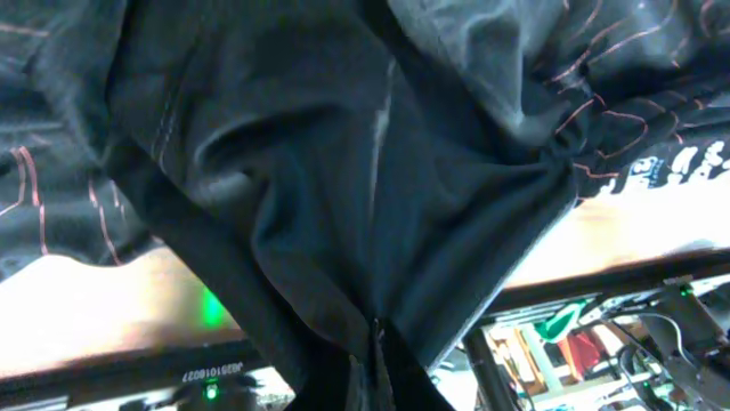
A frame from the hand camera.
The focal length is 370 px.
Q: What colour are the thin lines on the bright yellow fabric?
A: The fabric is dark, with pinkish lines.
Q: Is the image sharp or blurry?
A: Blurry
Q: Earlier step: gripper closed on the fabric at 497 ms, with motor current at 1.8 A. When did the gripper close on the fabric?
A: The gripper closed on the fabric at 497 ms.
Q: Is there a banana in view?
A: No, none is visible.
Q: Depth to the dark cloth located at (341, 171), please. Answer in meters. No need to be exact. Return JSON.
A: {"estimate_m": 0.13}
